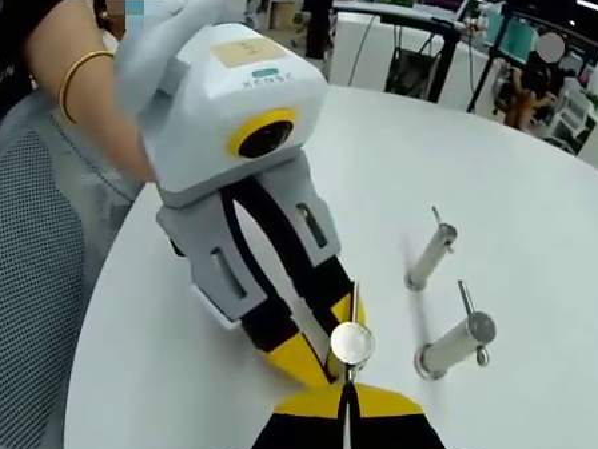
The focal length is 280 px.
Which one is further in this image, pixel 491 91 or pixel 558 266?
pixel 491 91

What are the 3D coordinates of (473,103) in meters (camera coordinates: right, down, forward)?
(1.052, -0.805, 1.419)

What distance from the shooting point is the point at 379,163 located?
31.1 centimetres

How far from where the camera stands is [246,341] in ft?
0.563

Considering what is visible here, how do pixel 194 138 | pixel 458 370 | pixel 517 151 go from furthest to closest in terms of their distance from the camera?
pixel 517 151 → pixel 458 370 → pixel 194 138

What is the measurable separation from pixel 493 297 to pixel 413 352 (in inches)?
3.85

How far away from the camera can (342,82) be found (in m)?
1.815

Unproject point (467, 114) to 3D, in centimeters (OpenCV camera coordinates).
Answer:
(33.4, -23.9, 47.5)

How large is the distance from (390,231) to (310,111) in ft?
0.550

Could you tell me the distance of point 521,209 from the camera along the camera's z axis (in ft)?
0.924

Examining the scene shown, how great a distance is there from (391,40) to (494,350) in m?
1.929

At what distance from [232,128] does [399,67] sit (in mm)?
2202

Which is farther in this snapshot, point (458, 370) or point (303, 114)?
point (458, 370)

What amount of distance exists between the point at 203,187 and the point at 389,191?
8.23 inches

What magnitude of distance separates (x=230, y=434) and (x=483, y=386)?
176 millimetres

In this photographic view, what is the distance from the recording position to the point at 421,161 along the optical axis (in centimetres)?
32.4

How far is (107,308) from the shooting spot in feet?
0.591

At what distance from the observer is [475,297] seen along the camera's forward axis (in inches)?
7.71

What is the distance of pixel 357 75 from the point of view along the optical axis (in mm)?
1749

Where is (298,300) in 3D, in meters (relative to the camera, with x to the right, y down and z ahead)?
(-0.001, 0.053, 0.194)

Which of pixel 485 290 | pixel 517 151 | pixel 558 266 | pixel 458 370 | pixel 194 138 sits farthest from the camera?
pixel 517 151

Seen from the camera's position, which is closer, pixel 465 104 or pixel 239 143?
pixel 239 143

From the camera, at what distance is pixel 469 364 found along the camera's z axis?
0.158 m
